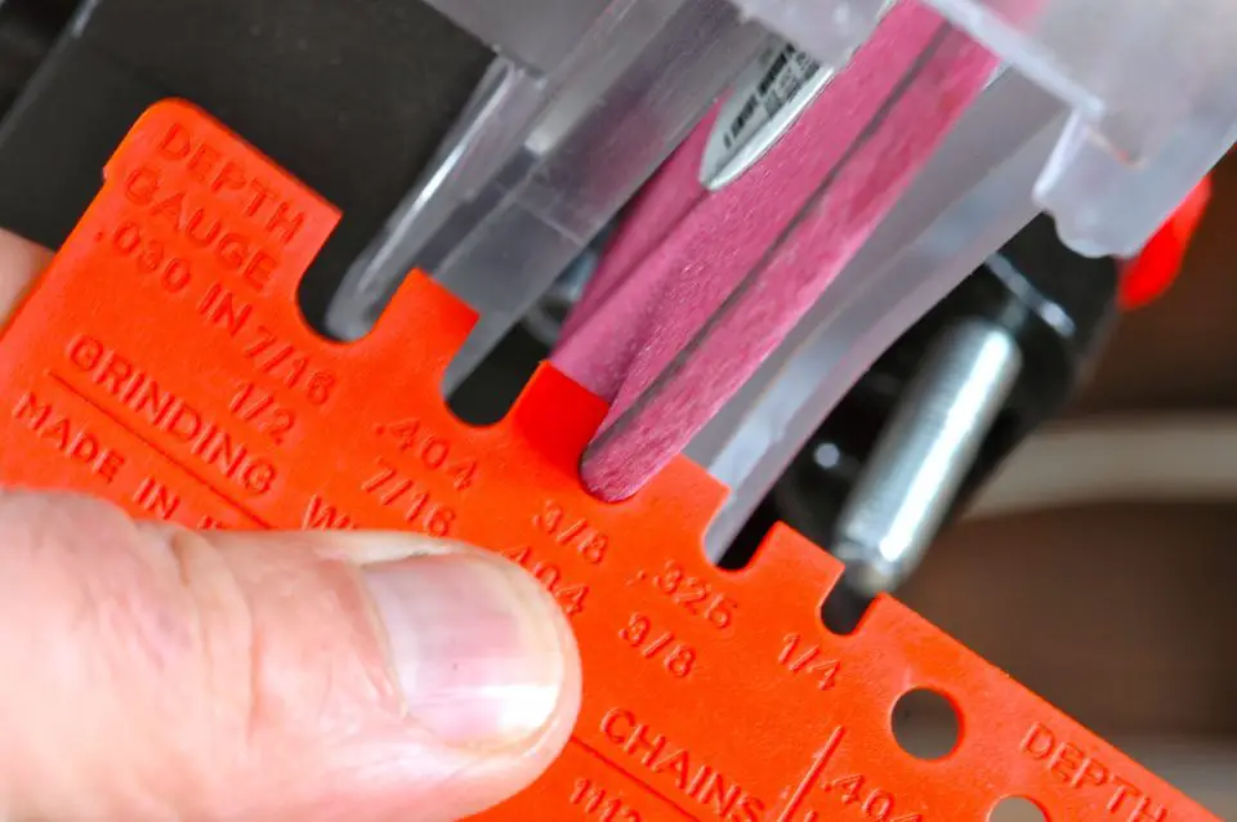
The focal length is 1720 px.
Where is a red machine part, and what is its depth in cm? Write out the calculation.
Position in the image: (1164, 251)
Edge pixels: (1126, 309), (1210, 178)
Size in pixels = sqrt((1210 - 1126)^2 + (309 - 178)^2) = 156 px
Actual size: about 1.5 cm
Distance = focal length * actual size / size in pixels = 1720 * 1.5 / 156 = 16.5 cm
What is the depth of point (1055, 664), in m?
0.24
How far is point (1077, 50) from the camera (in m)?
0.12
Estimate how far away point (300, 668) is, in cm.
12.4
